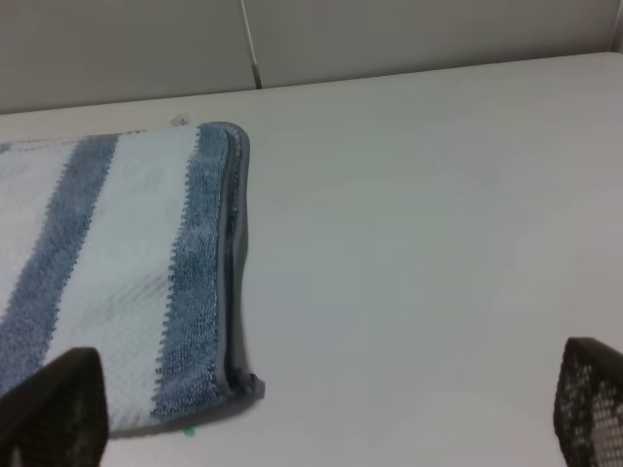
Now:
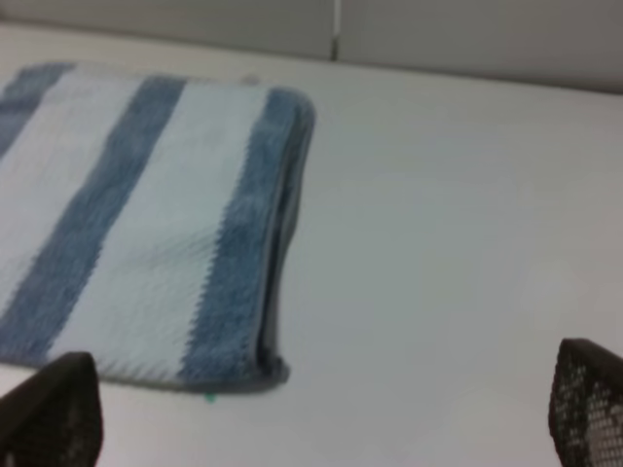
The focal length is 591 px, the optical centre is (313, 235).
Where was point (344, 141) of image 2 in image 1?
[281, 158]
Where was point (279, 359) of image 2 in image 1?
[252, 376]
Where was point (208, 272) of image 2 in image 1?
[167, 309]
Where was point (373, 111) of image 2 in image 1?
[304, 125]
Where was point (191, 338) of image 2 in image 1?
[159, 375]
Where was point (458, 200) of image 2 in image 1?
[399, 189]
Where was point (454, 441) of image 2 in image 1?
[437, 415]
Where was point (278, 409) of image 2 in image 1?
[260, 425]
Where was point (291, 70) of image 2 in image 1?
[219, 105]
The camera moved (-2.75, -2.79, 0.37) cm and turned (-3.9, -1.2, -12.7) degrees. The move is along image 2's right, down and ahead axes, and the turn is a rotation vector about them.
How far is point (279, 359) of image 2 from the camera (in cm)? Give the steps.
In image 1: (252, 376)
Lens distortion: small
With the camera's turn undone = (252, 376) rotated by (3.9, 1.2, 12.7) degrees = (240, 319)
Shift in y = 319 - 359 = -40 px
Pixels from centre = 319 - 235 = 84 px
Depth = (focal length * move down - pixels from centre * move ahead) / shift = (591 * (-2.79) - 84 * 0.37) / (-40) = (-1648.89 - 31.08) / (-40) = -1679.97 / (-40) = 42.0 cm
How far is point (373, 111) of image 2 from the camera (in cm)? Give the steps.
In image 1: (304, 125)
Lens distortion: small
With the camera's turn undone = (304, 125) rotated by (3.9, 1.2, 12.7) degrees = (346, 85)
Shift in x = 346 - 373 = -27 px
Pixels from centre = 346 - 313 = 33 px
Depth = (focal length * move right - pixels from centre * move ahead) / shift = (591 * (-2.75) - 33 * 0.37) / (-27) = (-1625.25 - 12.21) / (-27) = -1637.46 / (-27) = 60.6 cm
